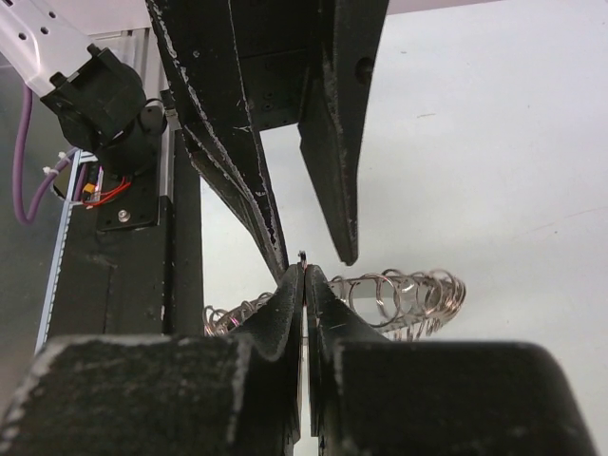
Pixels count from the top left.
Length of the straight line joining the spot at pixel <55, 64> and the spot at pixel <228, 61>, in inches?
12.4 in
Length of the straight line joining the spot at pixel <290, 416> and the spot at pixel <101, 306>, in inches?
15.7 in
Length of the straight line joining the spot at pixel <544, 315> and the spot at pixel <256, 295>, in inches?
11.8 in
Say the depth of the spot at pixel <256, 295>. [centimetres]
39.5 cm
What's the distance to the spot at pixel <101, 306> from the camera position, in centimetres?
39.1 cm
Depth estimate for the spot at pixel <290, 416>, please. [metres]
0.061 m
